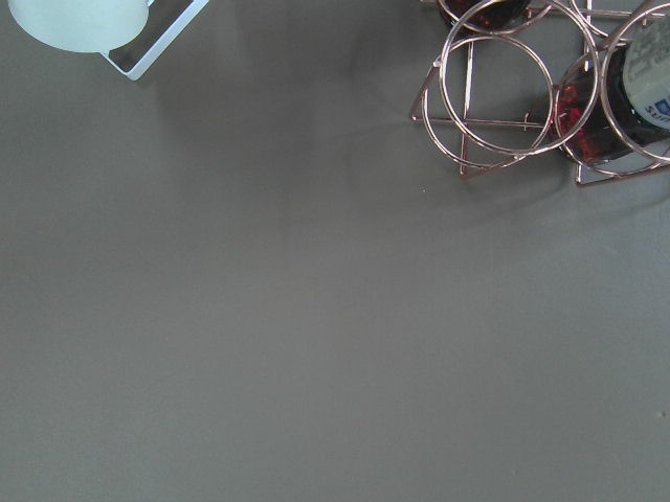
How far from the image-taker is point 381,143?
0.379m

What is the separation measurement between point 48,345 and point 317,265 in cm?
22.2

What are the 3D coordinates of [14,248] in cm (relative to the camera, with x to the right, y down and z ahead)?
(-25.3, -0.4, 38.2)

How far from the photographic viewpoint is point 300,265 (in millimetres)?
382

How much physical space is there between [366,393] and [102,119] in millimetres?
298

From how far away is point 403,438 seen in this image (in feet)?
1.268

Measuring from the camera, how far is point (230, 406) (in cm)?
38.6

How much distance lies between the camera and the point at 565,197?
1.250 ft

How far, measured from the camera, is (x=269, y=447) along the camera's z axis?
387 mm

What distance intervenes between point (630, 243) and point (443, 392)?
0.189m

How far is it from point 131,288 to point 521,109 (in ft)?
1.100

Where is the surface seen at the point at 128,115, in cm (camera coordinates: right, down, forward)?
(-16.1, -10.8, 37.8)

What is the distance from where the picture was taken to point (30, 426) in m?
0.385

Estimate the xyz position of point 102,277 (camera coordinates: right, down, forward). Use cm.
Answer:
(-18.3, 1.9, 38.2)

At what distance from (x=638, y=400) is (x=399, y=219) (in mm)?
239

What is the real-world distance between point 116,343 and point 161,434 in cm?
8.1

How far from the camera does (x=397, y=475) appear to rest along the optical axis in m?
0.387

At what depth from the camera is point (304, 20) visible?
37.6 cm
